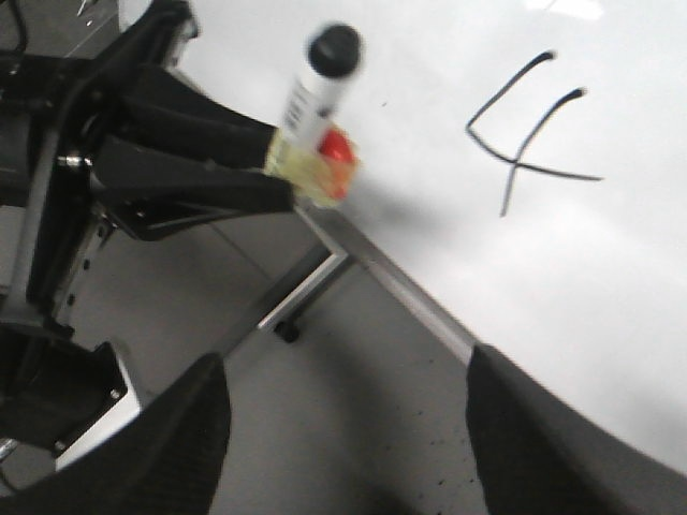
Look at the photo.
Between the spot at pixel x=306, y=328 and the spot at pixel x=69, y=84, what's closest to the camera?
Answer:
the spot at pixel x=69, y=84
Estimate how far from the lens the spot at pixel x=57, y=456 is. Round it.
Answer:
about 0.52 meters
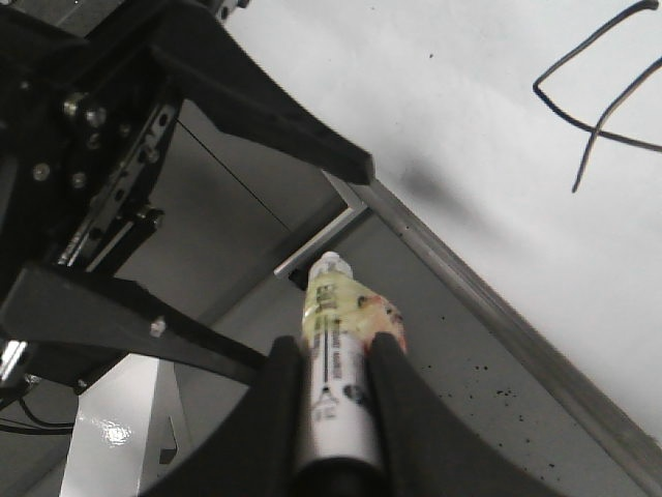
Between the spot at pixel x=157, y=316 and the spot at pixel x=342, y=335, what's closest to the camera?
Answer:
the spot at pixel x=342, y=335
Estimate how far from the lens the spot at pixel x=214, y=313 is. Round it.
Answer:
about 1.53 meters
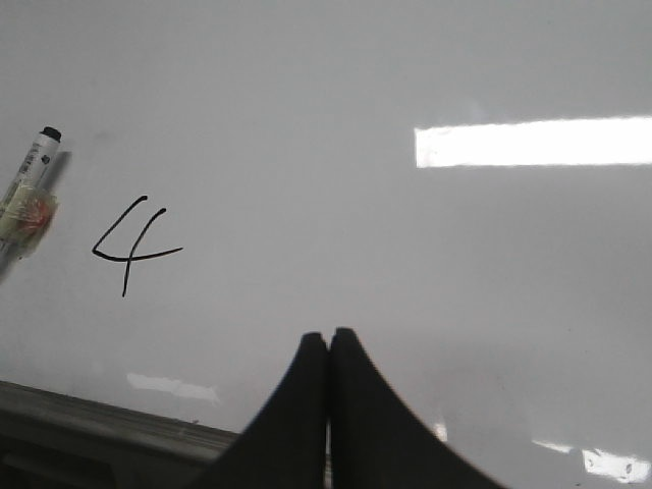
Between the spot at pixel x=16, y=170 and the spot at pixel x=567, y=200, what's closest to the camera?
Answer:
the spot at pixel x=567, y=200
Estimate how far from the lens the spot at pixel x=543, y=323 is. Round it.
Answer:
about 0.26 meters
